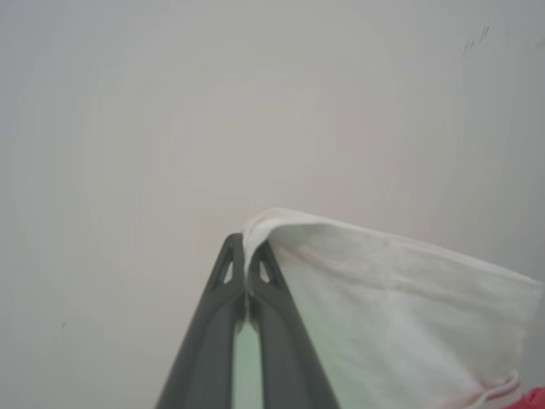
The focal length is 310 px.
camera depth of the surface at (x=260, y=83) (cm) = 40
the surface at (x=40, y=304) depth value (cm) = 38
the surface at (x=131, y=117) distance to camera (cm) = 37
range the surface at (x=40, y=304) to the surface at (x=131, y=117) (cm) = 27
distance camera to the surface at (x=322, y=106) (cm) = 41
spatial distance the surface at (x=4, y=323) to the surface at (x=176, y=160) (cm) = 31
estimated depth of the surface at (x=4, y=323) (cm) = 37
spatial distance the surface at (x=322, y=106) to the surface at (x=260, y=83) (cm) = 9
